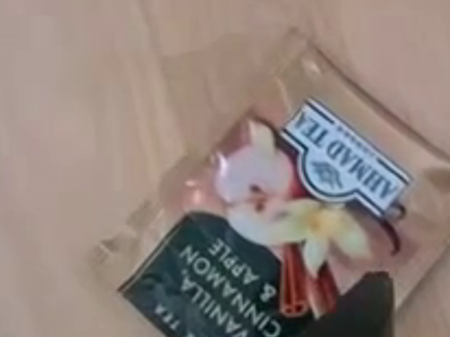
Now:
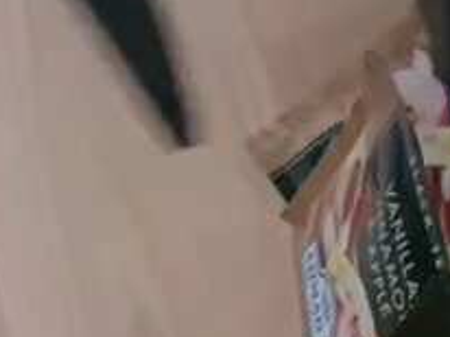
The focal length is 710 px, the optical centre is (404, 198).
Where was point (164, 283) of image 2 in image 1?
[36, 310]
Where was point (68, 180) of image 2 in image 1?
out of view
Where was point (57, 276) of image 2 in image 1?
out of view
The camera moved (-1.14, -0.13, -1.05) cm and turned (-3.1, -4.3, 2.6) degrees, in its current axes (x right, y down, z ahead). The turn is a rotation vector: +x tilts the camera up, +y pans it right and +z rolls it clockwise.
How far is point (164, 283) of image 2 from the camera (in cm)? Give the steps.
In image 1: (36, 310)
Lens distortion: small
With the camera's turn undone = (36, 310) rotated by (3.1, 4.3, -2.6) degrees = (108, 282)
Shift in x = 108 - 164 = -56 px
Pixels from centre = 108 - 404 = -296 px
Depth = (focal length * move right - pixels from centre * move ahead) / shift = (710 * (-1.14) - (-296) * (-1.05)) / (-56) = (-809.4 - 310.8) / (-56) = -1120.2 / (-56) = 20.0 cm
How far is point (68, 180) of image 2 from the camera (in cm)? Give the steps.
In image 1: out of view, so can't triangulate
Estimated depth: about 19.9 cm
